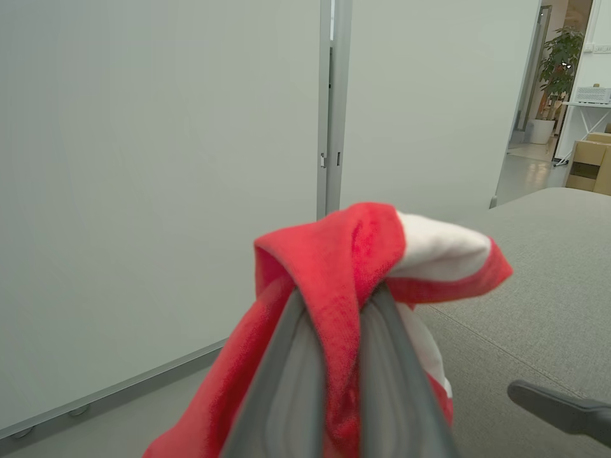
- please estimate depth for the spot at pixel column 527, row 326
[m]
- ~0.404 meters
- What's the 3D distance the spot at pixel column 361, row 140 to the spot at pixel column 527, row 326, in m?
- ~0.563 meters
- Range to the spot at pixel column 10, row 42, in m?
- ~0.392 meters
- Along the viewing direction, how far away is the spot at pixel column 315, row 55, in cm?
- ~64.5 centimeters
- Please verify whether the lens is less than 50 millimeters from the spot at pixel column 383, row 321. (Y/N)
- N
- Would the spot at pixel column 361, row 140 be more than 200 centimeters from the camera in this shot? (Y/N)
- N
